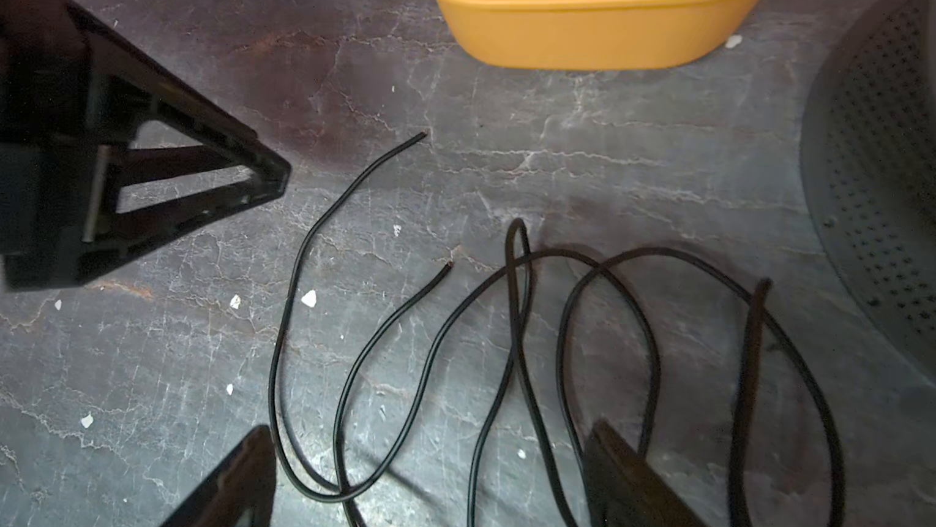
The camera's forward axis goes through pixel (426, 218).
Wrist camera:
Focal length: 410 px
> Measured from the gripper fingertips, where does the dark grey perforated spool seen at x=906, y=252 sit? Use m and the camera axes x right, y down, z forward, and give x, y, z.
0.183, -0.037, 0.062
